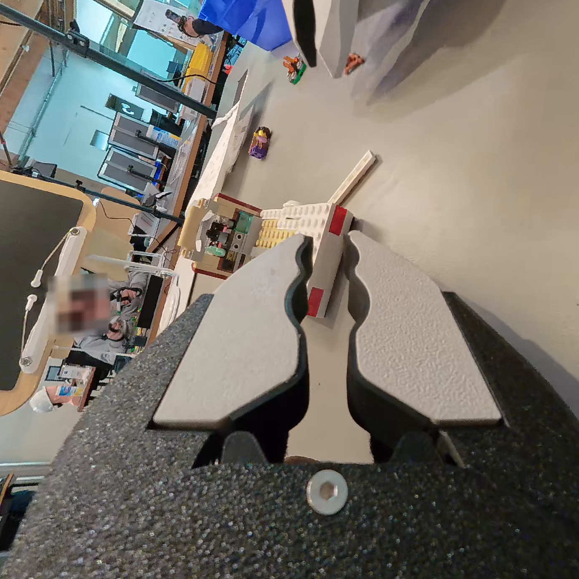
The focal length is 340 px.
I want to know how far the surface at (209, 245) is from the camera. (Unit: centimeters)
27.4
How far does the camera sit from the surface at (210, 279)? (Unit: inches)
17.7
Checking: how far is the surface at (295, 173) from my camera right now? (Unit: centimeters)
29.5
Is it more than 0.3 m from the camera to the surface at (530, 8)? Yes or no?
No.
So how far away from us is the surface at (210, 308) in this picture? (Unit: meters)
0.093
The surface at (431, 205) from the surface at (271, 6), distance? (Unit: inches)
13.0
